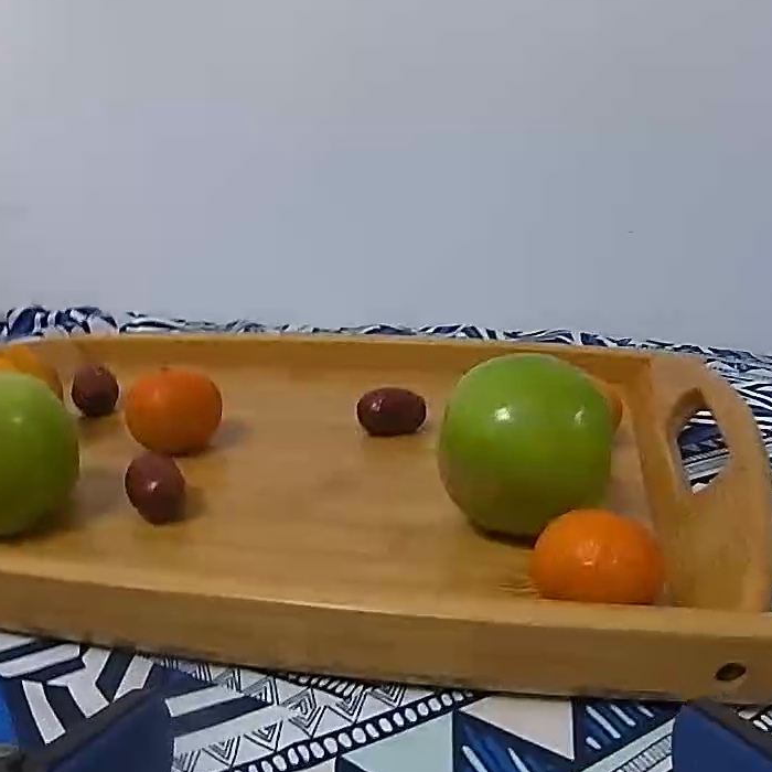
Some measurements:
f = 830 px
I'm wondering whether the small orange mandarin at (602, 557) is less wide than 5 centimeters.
yes

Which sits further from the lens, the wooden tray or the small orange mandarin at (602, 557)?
the wooden tray

